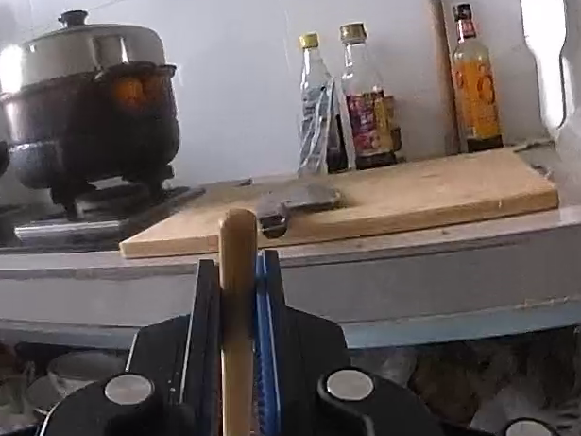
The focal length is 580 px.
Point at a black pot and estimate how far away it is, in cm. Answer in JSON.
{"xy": [78, 130], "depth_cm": 77.0}
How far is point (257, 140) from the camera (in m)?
1.126
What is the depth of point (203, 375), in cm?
8.5
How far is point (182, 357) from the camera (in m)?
0.091
